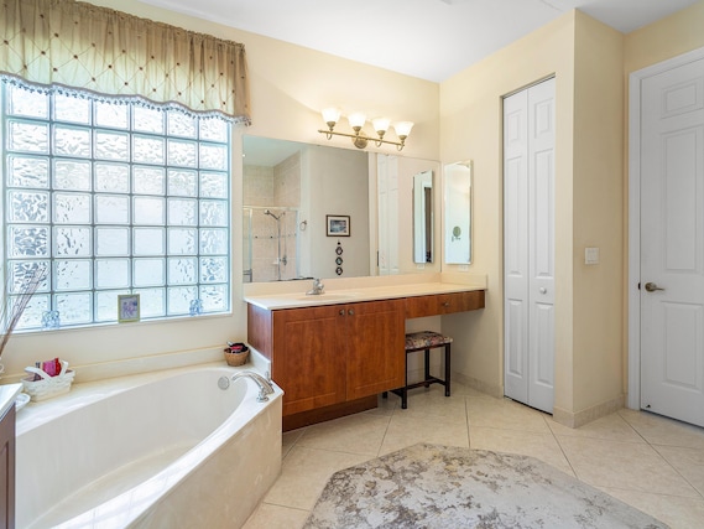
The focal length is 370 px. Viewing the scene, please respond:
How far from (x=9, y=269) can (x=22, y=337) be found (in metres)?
0.36

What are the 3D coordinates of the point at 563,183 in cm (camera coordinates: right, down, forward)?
(136, -52, 238)

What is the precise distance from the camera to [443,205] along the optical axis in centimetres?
333

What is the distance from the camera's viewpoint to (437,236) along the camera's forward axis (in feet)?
11.0

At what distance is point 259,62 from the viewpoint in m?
2.54

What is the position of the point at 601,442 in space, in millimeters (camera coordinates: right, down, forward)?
(1474, 1051, 2173)

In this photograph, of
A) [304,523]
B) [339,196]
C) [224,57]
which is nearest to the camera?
[304,523]

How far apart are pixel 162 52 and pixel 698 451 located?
12.5 feet

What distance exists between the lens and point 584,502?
1659 millimetres

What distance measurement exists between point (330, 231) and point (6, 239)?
1.85 metres

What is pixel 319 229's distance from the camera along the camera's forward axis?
2.75 metres

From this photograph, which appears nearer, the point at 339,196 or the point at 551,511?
the point at 551,511

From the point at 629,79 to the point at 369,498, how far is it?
3.13 metres

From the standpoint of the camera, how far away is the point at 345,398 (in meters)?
2.31

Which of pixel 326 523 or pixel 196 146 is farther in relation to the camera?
pixel 196 146

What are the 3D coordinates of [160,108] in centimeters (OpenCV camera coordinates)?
(-114, -93, 222)

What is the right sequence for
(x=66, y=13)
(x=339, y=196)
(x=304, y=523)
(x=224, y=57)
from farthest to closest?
(x=339, y=196) > (x=224, y=57) > (x=66, y=13) > (x=304, y=523)

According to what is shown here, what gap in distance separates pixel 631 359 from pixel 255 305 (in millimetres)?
2633

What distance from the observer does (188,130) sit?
241cm

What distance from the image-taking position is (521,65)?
2631mm

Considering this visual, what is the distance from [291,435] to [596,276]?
2251mm

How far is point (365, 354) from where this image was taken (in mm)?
2378

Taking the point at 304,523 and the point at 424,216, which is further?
the point at 424,216
